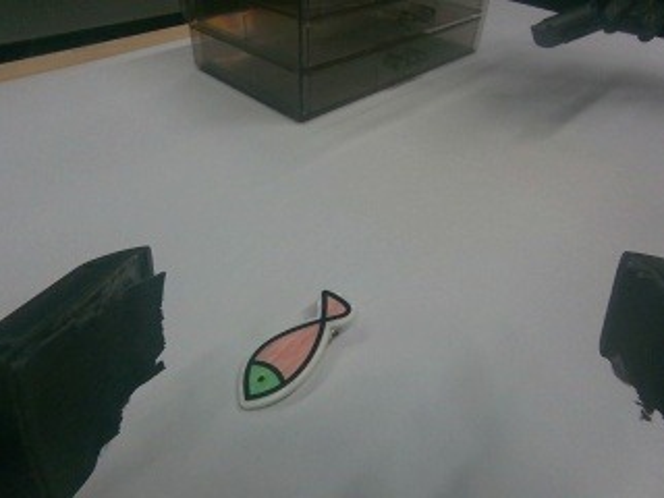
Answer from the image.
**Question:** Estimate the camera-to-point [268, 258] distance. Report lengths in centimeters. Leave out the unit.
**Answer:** 21.8

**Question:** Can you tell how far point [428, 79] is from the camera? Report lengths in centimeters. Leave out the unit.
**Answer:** 38.5

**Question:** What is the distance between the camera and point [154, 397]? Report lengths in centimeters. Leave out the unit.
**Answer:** 16.3

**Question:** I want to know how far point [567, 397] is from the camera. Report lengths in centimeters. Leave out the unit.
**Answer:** 17.0

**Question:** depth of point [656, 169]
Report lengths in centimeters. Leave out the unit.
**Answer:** 29.7

